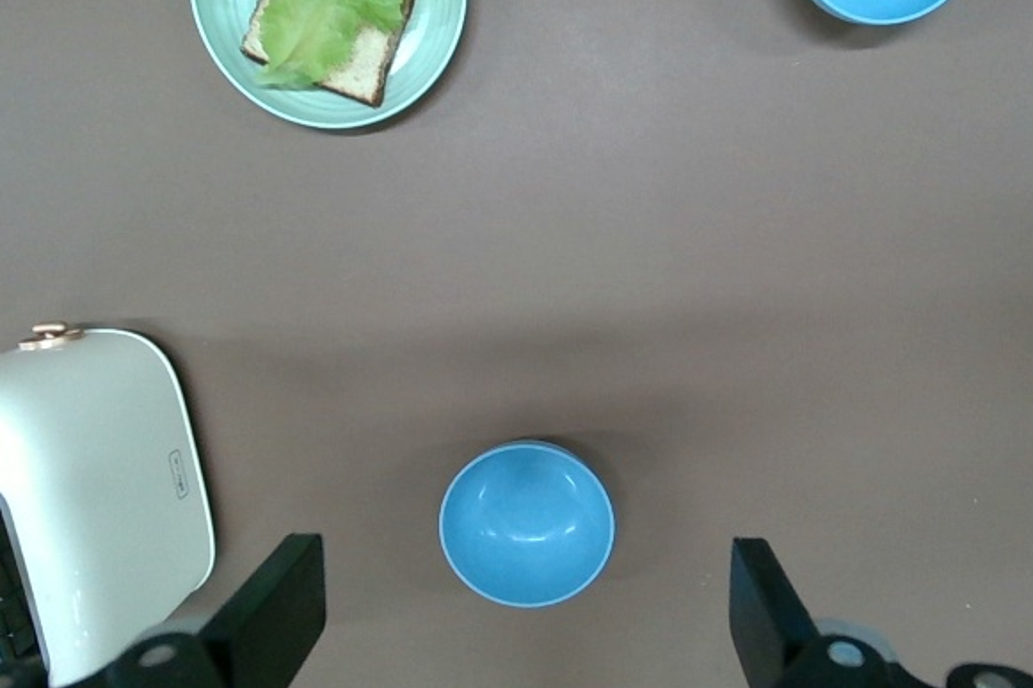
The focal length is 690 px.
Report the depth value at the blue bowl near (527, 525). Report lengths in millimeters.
572 mm.
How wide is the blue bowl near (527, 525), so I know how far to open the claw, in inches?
5.1 in.
